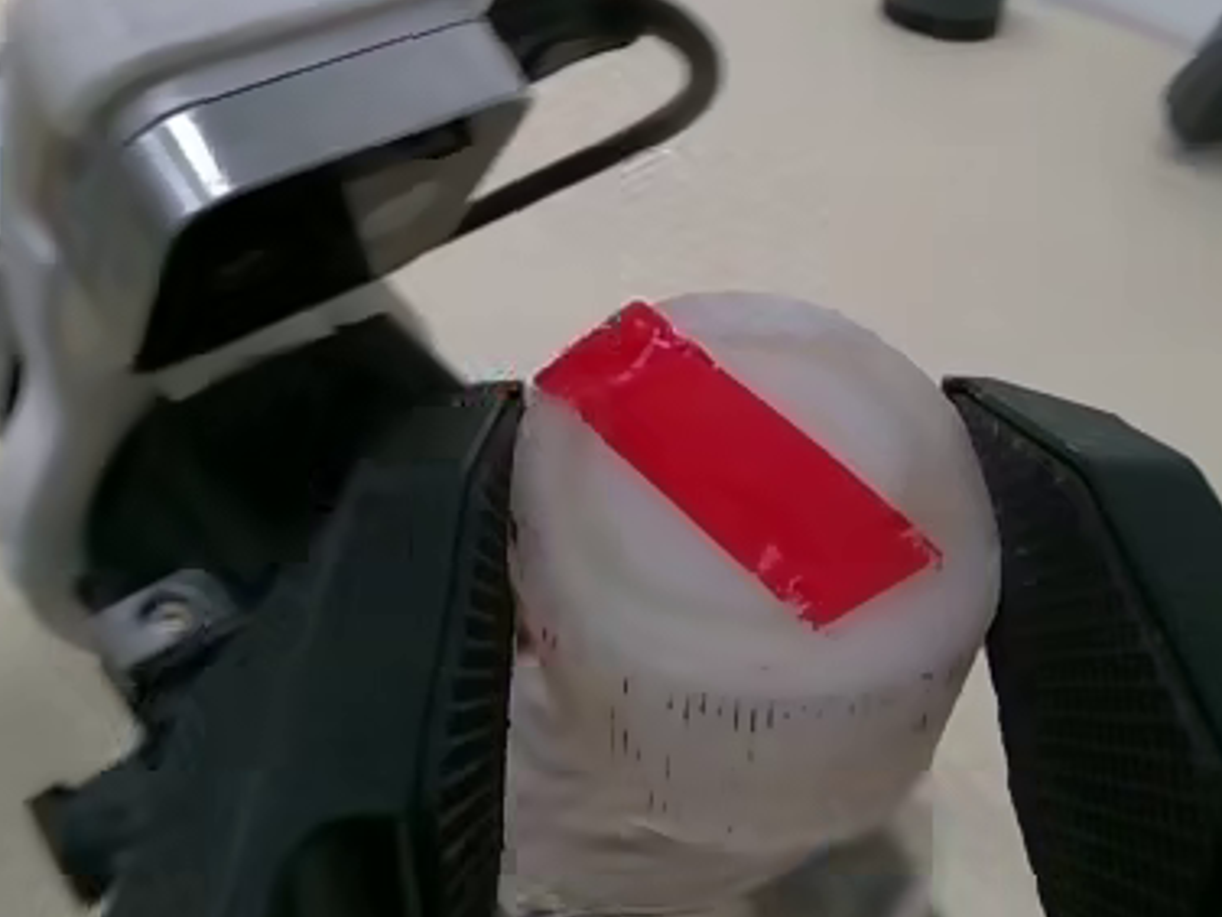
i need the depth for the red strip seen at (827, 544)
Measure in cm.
8.7 cm
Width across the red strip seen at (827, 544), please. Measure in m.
0.010 m
